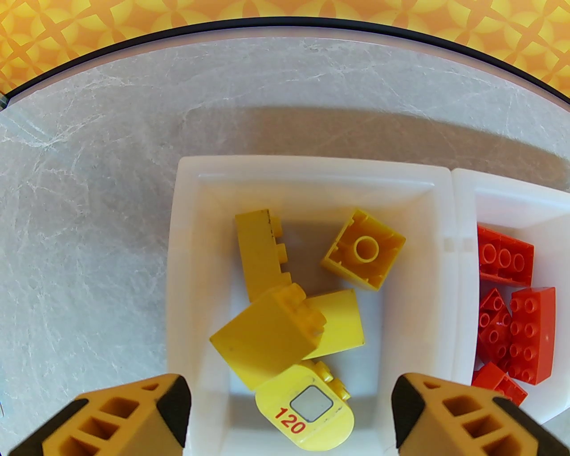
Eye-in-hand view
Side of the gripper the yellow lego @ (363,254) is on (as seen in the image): right
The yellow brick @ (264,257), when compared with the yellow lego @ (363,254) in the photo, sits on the left.
